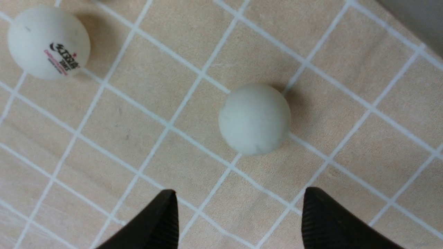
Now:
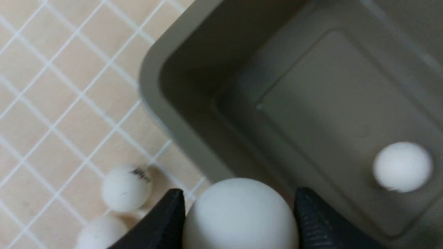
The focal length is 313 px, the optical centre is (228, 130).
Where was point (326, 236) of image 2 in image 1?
on the gripper
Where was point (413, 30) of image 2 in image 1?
out of view
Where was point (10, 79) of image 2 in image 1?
out of view
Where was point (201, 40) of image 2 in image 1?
out of view
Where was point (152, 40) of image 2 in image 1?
out of view
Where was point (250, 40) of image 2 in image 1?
out of view
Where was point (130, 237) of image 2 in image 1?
on the gripper
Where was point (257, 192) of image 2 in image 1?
moved
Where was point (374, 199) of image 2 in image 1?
out of view
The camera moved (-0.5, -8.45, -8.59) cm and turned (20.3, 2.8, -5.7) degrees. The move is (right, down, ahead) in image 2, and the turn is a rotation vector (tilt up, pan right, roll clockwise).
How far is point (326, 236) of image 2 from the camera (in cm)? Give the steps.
In image 1: it moves with the camera, so can't triangulate
Depth ≈ 8.4 cm
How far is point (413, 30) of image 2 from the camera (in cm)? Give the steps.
In image 1: out of view, so can't triangulate
Depth ≈ 27.7 cm
